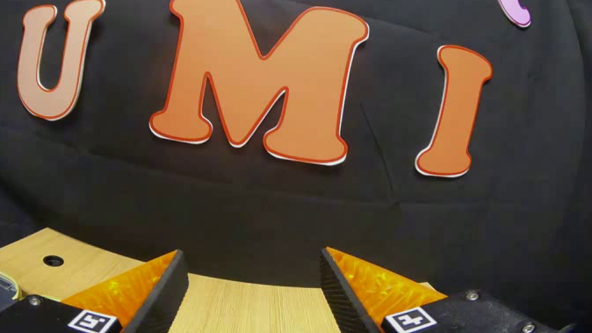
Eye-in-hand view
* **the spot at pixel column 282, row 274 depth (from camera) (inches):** 23.4
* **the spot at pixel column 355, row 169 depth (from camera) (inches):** 19.6
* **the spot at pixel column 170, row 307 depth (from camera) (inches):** 4.3
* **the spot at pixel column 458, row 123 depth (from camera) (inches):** 19.7
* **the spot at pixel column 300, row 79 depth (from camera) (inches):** 17.3
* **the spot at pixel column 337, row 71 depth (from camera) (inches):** 17.4
